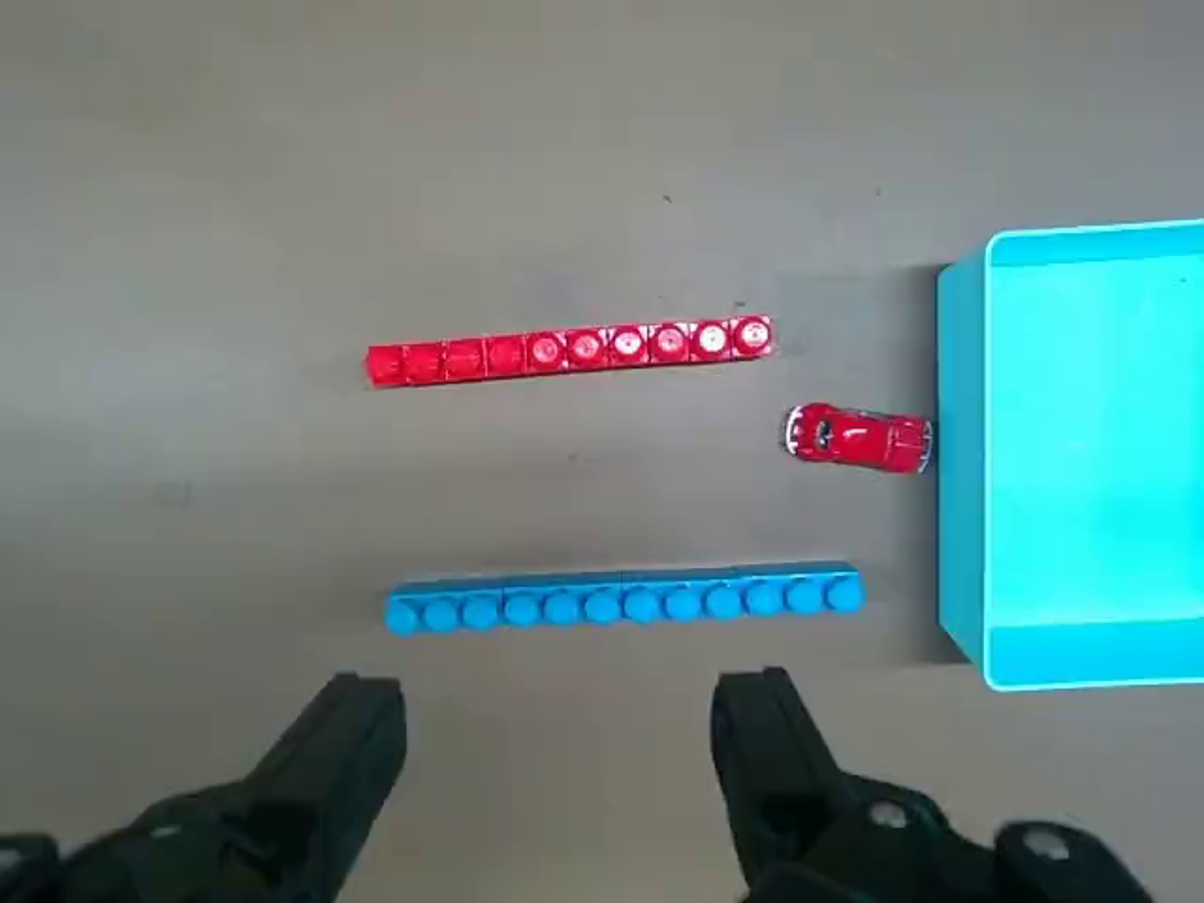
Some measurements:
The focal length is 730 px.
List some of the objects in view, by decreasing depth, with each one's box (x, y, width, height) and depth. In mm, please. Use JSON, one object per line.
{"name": "red toy car", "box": [784, 403, 149, 71], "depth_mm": 590}
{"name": "blue plastic bin", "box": [937, 220, 267, 470], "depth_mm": 587}
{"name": "blue toy brick strip", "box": [386, 562, 477, 74], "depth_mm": 566}
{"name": "red toy brick strip", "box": [365, 314, 408, 74], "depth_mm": 544}

